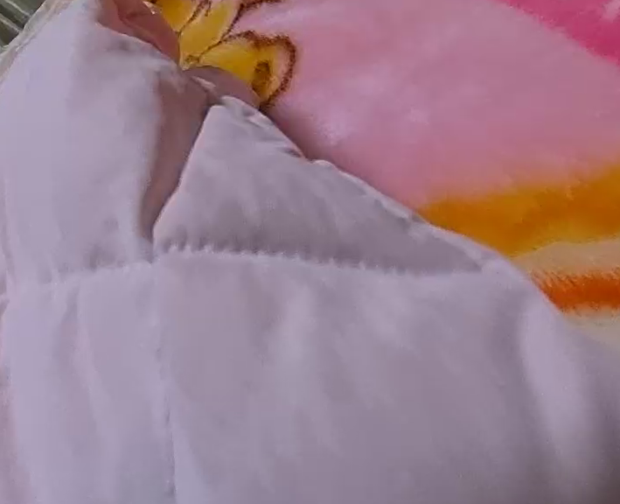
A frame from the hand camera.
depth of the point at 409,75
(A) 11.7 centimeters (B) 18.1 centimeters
(B) 18.1 centimeters
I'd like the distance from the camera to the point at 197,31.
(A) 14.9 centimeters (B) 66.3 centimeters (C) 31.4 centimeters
(C) 31.4 centimeters
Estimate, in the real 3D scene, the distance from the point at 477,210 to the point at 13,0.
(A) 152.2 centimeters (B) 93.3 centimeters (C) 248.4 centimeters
(C) 248.4 centimeters
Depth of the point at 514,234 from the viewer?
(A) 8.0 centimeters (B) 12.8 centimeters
(B) 12.8 centimeters
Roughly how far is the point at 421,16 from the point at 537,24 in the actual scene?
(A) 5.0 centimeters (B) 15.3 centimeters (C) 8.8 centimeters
(A) 5.0 centimeters
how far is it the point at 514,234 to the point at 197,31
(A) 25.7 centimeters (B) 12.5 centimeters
(A) 25.7 centimeters
